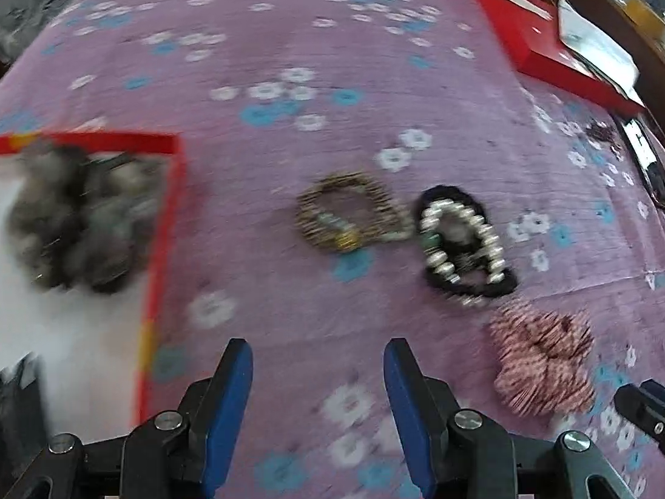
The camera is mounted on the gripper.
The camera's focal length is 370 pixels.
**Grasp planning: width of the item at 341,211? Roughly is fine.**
Roughly 0.07 meters

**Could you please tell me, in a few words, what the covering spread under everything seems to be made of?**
Woven fabric

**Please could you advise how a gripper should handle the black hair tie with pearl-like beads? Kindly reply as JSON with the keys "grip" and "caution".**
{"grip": "Close gently around the soft black band", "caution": "Avoid pulling or squeezing hard on the beads"}

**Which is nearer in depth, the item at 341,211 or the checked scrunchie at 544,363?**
The checked scrunchie

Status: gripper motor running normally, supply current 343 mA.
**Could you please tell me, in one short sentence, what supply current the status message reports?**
The reported supply current is 343 mA.

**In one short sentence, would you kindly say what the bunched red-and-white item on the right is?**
It appears to be a fabric scrunchie for tying hair.

